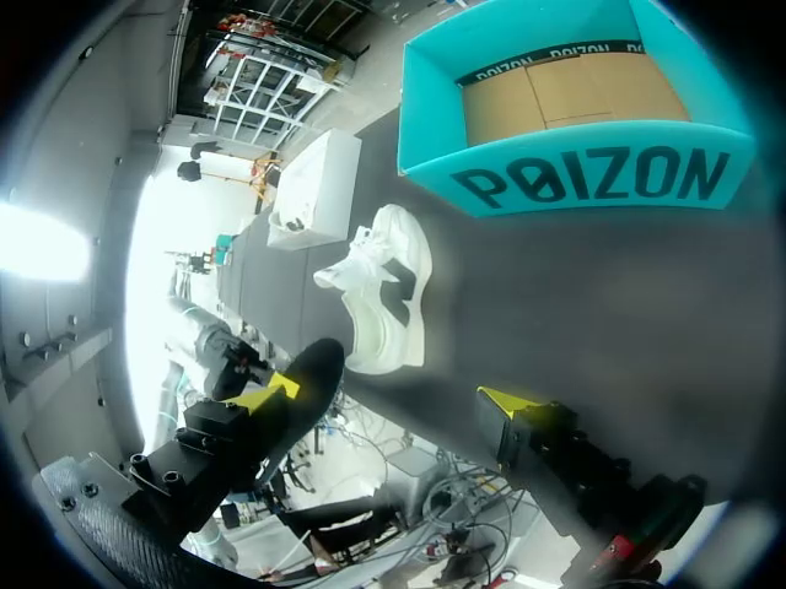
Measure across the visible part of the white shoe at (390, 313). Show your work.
True size ≈ 23.7 cm
Edges: (359, 229), (409, 364)
Apparent size = √((409 − 359)² + (364 − 229)²) = 144 px
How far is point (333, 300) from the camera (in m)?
0.647
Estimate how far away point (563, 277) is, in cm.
26.0
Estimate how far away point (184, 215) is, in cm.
341.5
